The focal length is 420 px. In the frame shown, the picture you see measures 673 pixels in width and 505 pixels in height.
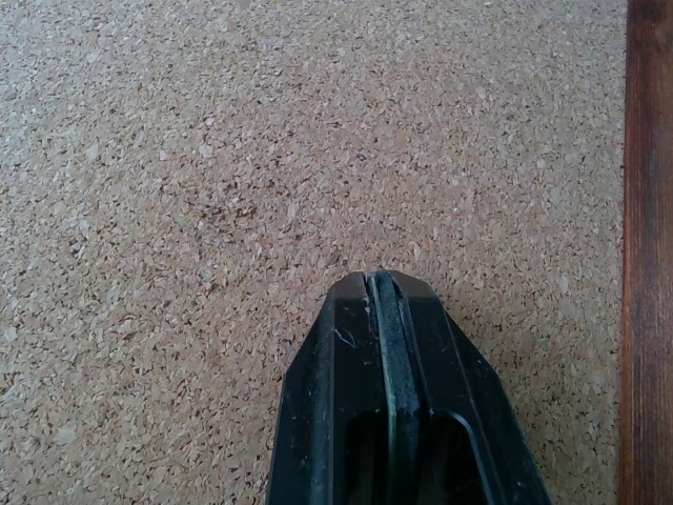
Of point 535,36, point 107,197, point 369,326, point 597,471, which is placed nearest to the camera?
point 369,326

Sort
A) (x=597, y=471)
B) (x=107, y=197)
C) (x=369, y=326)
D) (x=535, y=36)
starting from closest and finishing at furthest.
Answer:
1. (x=369, y=326)
2. (x=597, y=471)
3. (x=107, y=197)
4. (x=535, y=36)

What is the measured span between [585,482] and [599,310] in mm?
41

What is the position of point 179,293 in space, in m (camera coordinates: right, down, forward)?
(-0.040, 0.010, 0.106)

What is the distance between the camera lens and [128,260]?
109 mm

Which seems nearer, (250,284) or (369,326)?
(369,326)

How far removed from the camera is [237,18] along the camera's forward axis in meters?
0.142

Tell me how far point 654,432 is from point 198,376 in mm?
107

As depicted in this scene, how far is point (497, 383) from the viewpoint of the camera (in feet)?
0.212

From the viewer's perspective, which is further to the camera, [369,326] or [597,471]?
[597,471]

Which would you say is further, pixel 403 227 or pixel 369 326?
pixel 403 227

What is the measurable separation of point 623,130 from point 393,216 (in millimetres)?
78

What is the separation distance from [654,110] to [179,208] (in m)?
0.139

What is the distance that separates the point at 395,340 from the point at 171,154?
0.292 feet

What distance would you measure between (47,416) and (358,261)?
0.082 meters

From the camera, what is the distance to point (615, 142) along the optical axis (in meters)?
0.124

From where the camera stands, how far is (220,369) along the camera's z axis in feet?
0.325

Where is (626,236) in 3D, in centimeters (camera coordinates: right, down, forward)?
(7.9, -0.5, 11.3)

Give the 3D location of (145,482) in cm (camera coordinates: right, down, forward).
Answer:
(-4.2, 5.0, 9.0)

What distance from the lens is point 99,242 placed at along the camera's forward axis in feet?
0.363

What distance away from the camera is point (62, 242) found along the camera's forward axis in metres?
0.110

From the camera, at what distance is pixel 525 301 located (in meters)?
0.106

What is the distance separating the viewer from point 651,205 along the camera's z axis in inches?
4.39
